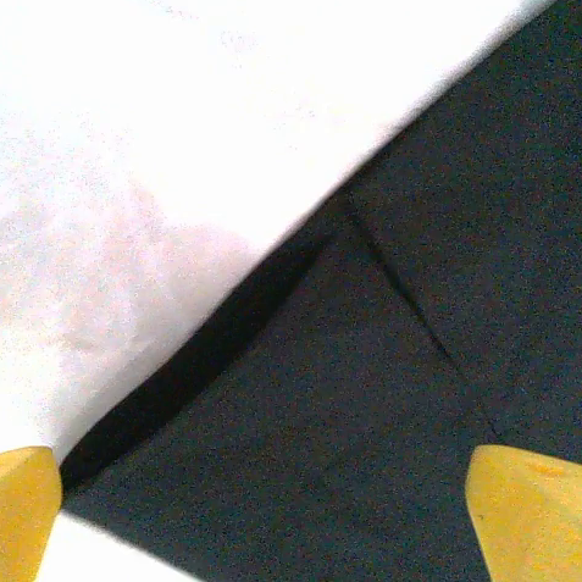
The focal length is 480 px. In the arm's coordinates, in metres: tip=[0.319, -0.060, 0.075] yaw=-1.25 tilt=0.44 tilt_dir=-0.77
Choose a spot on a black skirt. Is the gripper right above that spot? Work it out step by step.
Black skirt: pixel (364, 411)
Where the gripper would land: (187, 364)
Gap right in the image ≈ 0.064 m
Gap up in the image ≈ -0.030 m
Image right, in the arm's axes = (cos(yaw), sin(yaw)) = (cos(-1.25), sin(-1.25)) = (0.315, -0.949)
Image up, in the arm's axes = (-sin(yaw), cos(yaw)) = (0.949, 0.315)
Move = gap right · image right + gap up · image up = 0.064 · (0.315, -0.949) + (-0.030) · (0.949, 0.315) = (-0.008, -0.070) m
Goal = tip + move = (0.319, -0.060) + (-0.008, -0.070) = (0.311, -0.130) m
Length of the move = √((-0.008)² + (-0.070)²) = 0.070 m
Lined up (within 0.02 m)? 0.070 ≥ 0.02, so no
